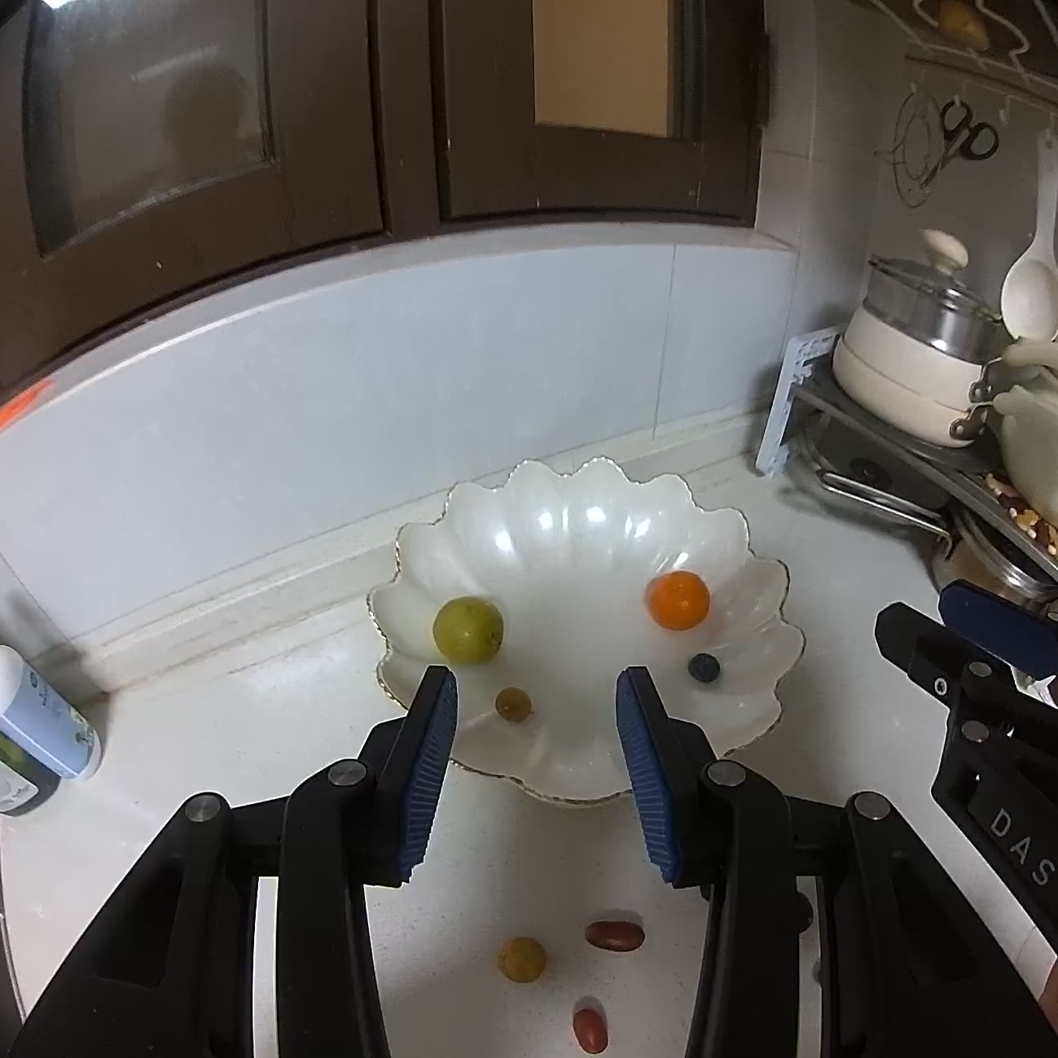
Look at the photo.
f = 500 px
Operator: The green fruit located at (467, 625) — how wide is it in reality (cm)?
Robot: ~4.7 centimetres
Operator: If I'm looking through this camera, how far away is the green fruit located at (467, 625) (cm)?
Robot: ~32.2 centimetres
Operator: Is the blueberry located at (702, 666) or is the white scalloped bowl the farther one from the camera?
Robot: The white scalloped bowl
